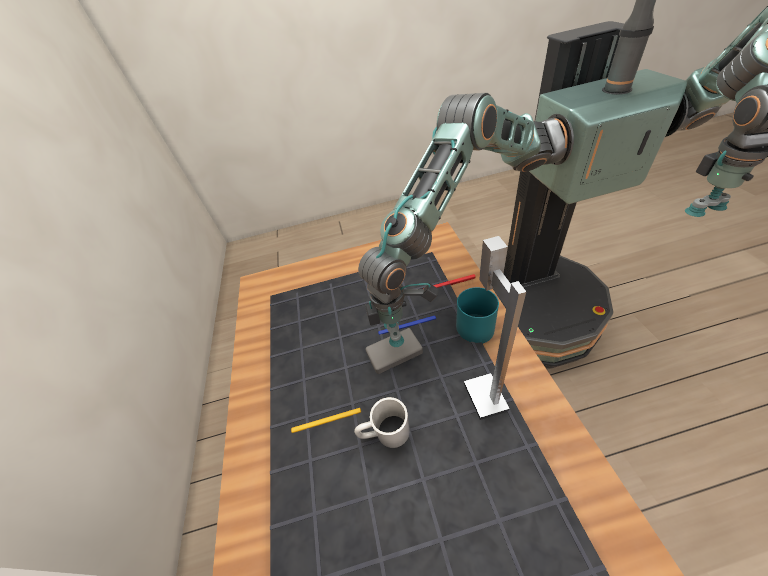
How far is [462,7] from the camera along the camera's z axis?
6.312ft

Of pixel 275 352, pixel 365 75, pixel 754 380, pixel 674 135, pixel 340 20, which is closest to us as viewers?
pixel 275 352

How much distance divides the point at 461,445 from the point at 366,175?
2.194 metres

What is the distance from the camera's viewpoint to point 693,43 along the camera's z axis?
2387 mm

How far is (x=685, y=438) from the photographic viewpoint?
1.275m

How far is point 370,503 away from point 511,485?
247mm

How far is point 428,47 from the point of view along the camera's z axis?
2021 mm

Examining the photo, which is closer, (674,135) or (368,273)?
(368,273)

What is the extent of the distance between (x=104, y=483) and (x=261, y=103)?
77.85 inches

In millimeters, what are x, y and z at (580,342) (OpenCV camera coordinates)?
(792, 220, 1351)

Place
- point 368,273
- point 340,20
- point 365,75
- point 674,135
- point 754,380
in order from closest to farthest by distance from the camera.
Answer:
point 368,273 → point 754,380 → point 340,20 → point 365,75 → point 674,135

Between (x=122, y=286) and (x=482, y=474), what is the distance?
1.462 metres

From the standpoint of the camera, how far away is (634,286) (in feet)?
5.862

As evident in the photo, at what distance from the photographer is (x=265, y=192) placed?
240.0 centimetres

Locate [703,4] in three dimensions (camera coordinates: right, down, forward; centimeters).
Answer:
(211.6, -187.7, 222.1)

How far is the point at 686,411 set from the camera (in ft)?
4.390

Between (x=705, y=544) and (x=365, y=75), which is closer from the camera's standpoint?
(x=705, y=544)

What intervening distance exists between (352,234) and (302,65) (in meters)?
1.058

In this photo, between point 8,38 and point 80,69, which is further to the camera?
point 80,69

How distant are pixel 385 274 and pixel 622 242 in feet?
6.731

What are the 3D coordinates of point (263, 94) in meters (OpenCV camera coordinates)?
(-0.714, -1.146, 1.987)

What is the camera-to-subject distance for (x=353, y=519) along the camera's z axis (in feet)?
1.893

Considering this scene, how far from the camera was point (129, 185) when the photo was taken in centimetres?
156.2
